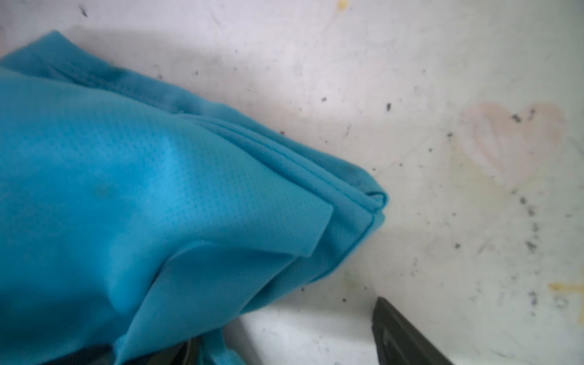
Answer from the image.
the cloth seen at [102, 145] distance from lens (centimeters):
6.3
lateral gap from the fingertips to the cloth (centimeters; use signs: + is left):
5.5
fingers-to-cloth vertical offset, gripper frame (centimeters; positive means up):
7.2
